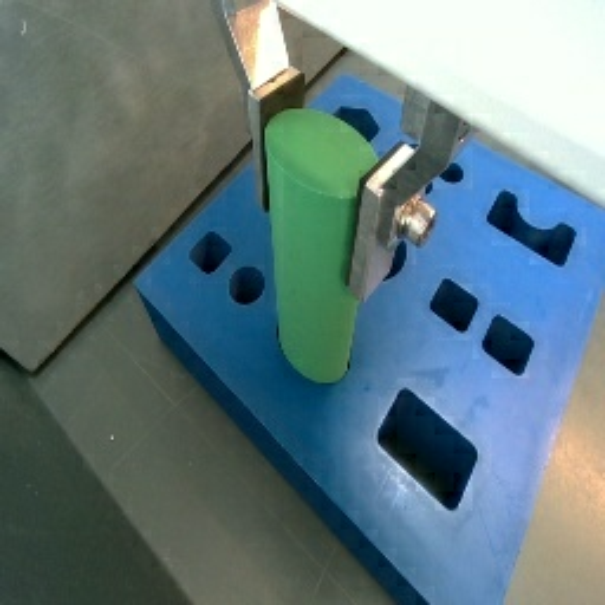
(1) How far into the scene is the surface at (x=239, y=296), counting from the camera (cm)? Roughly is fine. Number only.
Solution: 25
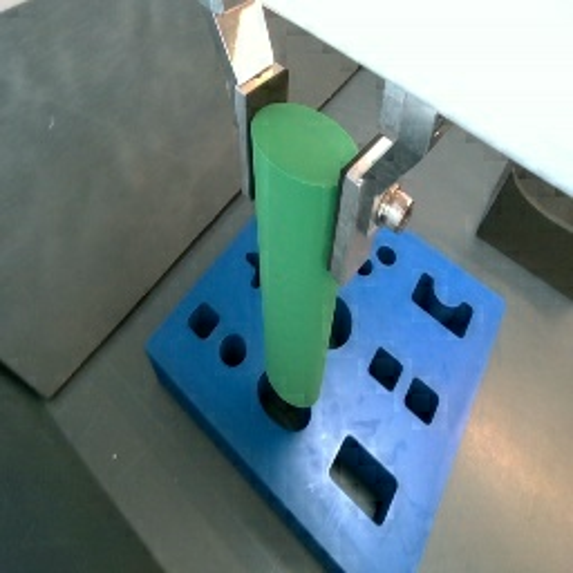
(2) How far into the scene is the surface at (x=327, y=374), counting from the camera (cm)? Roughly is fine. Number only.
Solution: 28
